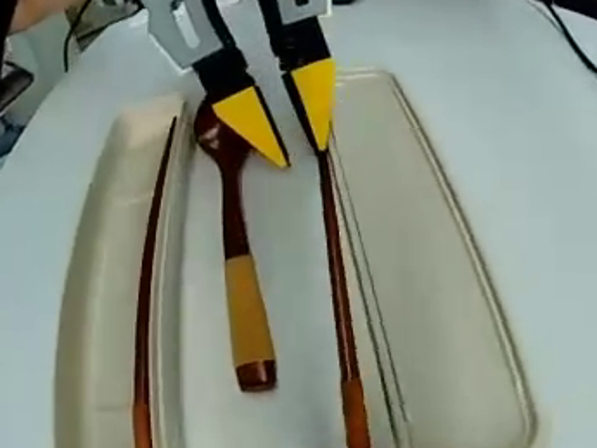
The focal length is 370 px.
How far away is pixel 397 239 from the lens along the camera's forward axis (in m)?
0.157

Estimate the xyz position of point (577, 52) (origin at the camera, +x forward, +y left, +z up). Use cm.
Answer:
(27.5, -27.8, 20.4)

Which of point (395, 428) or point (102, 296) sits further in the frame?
point (102, 296)

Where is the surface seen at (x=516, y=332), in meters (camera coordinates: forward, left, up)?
(0.124, -0.088, -0.042)

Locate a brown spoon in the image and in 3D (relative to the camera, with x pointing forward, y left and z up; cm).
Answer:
[236, 268], at (14.9, 2.6, -1.8)

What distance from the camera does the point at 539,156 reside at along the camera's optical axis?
18.2cm

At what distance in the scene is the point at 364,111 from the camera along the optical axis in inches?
8.39

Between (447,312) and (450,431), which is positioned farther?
(447,312)

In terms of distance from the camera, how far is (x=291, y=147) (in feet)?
0.654

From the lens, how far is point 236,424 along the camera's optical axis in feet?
0.390

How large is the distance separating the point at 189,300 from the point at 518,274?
146 mm

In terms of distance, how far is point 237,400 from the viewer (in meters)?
0.124

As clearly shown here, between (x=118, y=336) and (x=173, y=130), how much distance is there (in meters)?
0.127

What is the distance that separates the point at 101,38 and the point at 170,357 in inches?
18.49

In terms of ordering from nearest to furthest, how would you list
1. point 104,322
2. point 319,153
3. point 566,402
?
point 566,402
point 104,322
point 319,153

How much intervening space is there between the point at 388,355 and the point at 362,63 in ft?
0.692

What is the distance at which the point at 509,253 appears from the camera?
0.147 m

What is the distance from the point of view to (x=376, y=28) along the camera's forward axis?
29.0 centimetres
